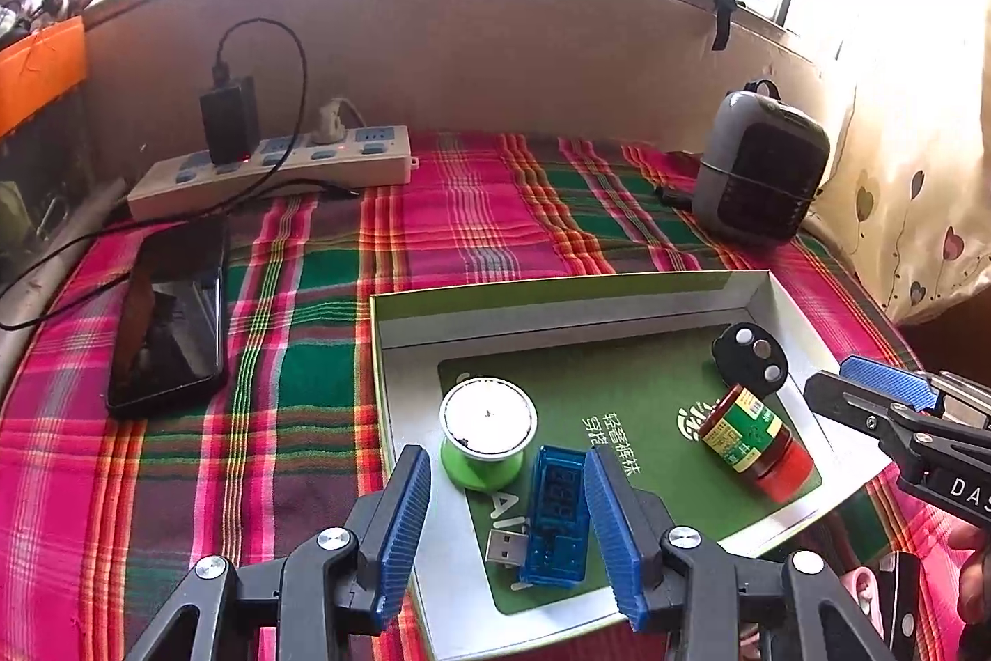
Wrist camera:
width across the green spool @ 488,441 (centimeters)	3.1
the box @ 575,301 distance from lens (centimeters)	21.2
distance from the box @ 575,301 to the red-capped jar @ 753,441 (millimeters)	110
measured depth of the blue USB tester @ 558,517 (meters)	0.144
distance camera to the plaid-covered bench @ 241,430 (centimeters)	16.3
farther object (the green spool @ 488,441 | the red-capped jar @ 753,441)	red-capped jar
